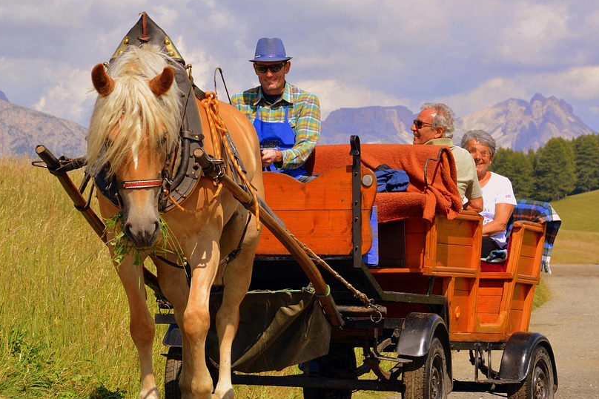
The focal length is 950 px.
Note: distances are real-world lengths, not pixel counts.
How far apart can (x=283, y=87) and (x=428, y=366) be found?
2.21 meters

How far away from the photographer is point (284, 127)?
6696 millimetres

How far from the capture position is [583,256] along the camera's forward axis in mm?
52707

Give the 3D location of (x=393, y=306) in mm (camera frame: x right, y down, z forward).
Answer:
(677, 775, 6998)

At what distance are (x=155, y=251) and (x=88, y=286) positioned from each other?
335cm

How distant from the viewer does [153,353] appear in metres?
8.89

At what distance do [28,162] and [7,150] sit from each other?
80 centimetres

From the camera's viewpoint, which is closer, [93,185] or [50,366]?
[93,185]

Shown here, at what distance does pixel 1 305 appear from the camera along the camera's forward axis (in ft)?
23.6

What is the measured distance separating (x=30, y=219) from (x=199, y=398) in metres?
5.31

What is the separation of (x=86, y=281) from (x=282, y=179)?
9.71 feet

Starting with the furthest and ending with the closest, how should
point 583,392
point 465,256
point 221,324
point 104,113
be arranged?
point 583,392, point 465,256, point 221,324, point 104,113

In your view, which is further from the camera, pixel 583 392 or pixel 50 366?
pixel 583 392

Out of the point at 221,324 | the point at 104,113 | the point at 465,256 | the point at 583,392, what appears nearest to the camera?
the point at 104,113

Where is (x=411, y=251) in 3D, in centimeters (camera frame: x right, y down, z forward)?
(76, 35, 651)

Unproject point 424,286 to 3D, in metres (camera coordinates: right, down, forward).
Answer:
(0.88, 0.62, 6.85)

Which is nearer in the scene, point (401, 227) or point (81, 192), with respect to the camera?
point (81, 192)

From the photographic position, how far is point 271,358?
622cm

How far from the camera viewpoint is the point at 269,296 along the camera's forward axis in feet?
20.2

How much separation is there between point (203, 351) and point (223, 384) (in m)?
0.48

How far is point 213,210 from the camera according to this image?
524 cm

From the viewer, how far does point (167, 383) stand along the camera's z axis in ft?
22.0

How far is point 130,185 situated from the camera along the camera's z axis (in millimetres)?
4532
